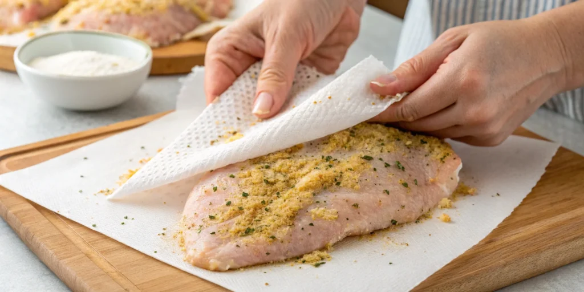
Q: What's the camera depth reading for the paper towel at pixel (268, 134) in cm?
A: 61.0 cm
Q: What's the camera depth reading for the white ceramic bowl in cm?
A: 72.6 cm
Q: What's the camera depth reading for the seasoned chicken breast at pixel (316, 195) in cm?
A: 58.4 cm
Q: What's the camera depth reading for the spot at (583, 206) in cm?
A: 63.3 cm
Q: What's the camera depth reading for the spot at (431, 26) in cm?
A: 84.3 cm
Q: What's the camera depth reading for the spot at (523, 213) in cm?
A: 62.4 cm
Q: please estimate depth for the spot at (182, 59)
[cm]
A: 86.1 cm
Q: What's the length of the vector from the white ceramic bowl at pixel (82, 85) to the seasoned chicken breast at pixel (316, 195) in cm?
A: 24.5 cm
